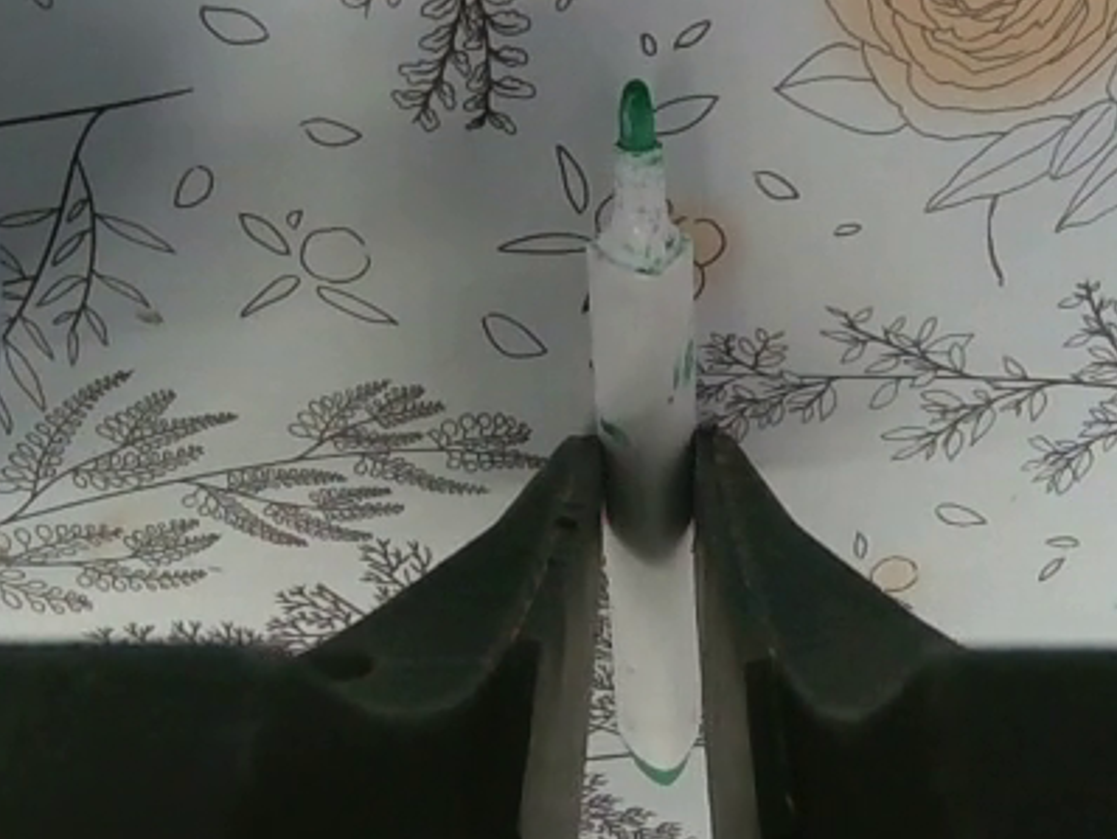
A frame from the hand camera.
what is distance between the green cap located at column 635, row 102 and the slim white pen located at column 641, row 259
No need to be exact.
2 cm
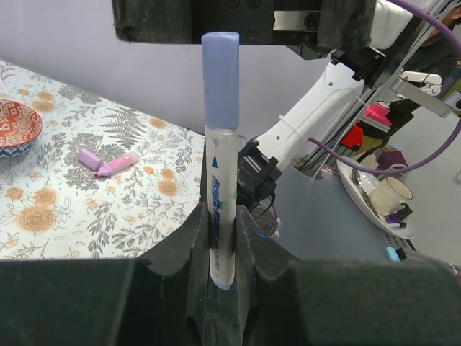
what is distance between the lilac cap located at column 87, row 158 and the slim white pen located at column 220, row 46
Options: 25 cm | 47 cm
47 cm
